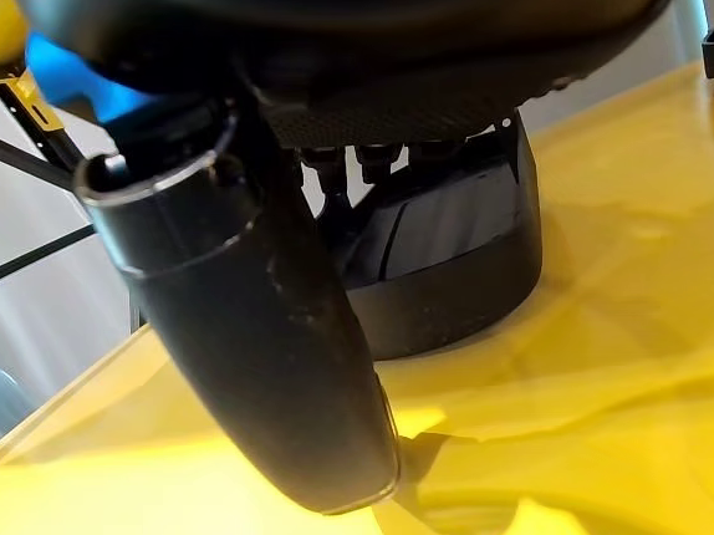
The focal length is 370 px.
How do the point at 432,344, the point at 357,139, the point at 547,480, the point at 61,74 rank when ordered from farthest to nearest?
the point at 432,344, the point at 547,480, the point at 357,139, the point at 61,74

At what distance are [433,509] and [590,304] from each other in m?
0.094

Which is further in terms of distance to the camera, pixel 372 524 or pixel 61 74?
pixel 372 524

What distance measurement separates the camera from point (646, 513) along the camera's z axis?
8.4 cm

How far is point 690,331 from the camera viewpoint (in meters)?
0.120

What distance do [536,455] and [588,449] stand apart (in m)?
0.013

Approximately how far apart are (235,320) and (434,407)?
0.095 m

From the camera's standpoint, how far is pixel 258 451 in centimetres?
7.1

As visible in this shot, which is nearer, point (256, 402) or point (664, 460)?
point (256, 402)

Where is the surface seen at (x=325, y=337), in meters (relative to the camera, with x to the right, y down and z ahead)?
(-0.005, 0.012, 0.063)

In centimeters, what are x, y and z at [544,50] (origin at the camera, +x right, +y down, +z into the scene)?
(2.5, -2.9, 5.3)

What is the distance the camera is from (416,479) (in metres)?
0.113

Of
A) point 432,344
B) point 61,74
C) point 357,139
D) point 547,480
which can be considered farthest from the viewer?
point 432,344

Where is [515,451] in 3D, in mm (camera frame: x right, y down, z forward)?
(46, 54, 111)

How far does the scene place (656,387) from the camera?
0.109 meters

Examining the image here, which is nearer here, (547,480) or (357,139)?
(357,139)

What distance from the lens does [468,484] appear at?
0.107 metres

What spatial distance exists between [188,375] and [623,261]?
0.546ft

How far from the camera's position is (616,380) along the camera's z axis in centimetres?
11.7

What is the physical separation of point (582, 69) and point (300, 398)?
6.8 centimetres

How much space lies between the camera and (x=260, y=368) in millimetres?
60

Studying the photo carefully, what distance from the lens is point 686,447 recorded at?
9.2 cm
